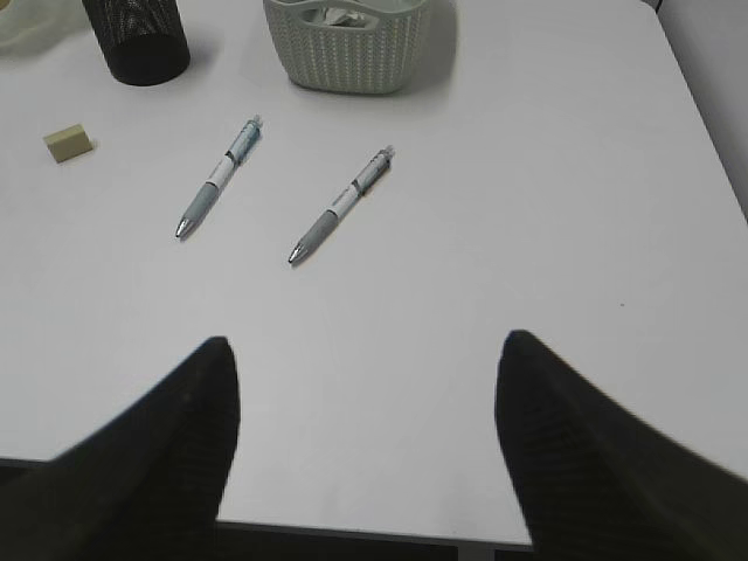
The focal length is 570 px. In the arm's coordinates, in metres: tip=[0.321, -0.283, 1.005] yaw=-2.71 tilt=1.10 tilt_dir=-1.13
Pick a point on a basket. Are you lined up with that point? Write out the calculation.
Basket: at (357, 54)
Where the gripper would land, going straight down: below the picture
Error right in the picture: about -0.008 m
Error up in the picture: about 0.397 m
Picture right, in the arm's axes = (cos(yaw), sin(yaw)) = (cos(-2.71), sin(-2.71)) = (-0.908, -0.418)
Picture up, in the arm's axes = (-sin(yaw), cos(yaw)) = (0.418, -0.908)
Move = error right * picture right + error up * picture up = -0.008 * (-0.908, -0.418) + 0.397 * (0.418, -0.908) = (0.173, -0.357) m
Goal = tip + move = (0.321, -0.283) + (0.173, -0.357) = (0.494, -0.640) m
Distance to move = sqrt(0.173^2 + (-0.357)^2) = 0.397 m
Lined up (within 0.02 m)? 0.397 >= 0.02, so no
